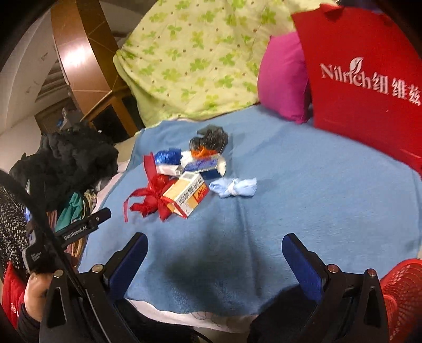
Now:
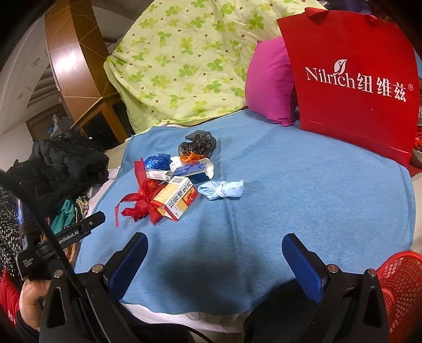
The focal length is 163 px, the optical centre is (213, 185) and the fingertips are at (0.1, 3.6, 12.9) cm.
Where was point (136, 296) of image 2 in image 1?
[142, 293]
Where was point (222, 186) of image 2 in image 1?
[234, 184]
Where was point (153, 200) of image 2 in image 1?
[162, 195]
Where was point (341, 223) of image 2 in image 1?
[353, 227]
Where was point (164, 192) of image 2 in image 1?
[175, 188]
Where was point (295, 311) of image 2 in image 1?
[303, 316]
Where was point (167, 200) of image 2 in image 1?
[177, 196]
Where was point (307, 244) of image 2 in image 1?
[319, 247]
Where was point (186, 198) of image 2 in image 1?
[197, 195]
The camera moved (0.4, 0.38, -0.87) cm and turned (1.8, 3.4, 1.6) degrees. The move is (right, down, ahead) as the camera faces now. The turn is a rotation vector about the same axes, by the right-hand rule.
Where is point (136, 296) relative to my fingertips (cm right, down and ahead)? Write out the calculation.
Match in image 1: (142, 293)
Lens distortion: too large to triangulate
Estimated depth ≈ 21.4 cm
Right of the camera ≈ -13.6 cm
Down from the camera ≈ 19.7 cm
Offset = (right, down, depth) − fingertips = (-13.6, 19.7, 21.4) − (0.1, 3.6, 12.9) = (-13.7, 16.1, 8.5) cm
If I closed now, would that point be between the fingertips? no
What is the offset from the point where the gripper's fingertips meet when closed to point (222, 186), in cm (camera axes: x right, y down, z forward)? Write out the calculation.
Match in image 1: (234, 184)
Lens distortion: small
With the camera's turn undone = (234, 184) rotated by (-1.8, -3.4, -1.6) degrees = (224, 189)
Shift in y = 189 − 186 = 3 px, too small to triangulate
Estimated depth ≈ 28.6 cm
Right of the camera = (x − centre x) × depth / focal length = (222 − 213) × 28.6 / 163 = 1.6 cm
Down from the camera = (y − centre y) × depth / focal length = (186 − 185) × 28.6 / 163 = 0.2 cm
Offset = (right, down, depth) − fingertips = (1.6, 0.2, 28.6) − (0.1, 3.6, 12.9) = (1.5, -3.4, 15.7) cm
If I closed now, would that point be between the fingertips? no
